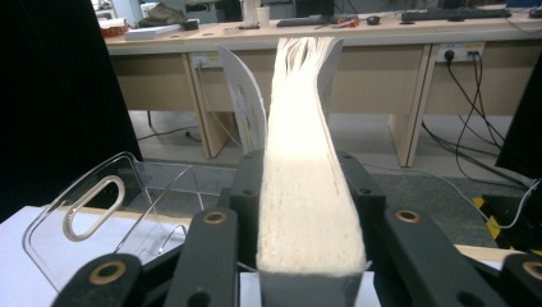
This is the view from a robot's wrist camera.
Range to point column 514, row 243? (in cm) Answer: around 104.4 cm
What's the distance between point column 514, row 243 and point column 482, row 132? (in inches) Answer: around 32.5 in
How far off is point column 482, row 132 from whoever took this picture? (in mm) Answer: around 1635 mm
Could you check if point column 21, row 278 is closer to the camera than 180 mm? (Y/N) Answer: N
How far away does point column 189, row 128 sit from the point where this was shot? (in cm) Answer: around 214.1 cm
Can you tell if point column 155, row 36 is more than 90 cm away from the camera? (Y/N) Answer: Y
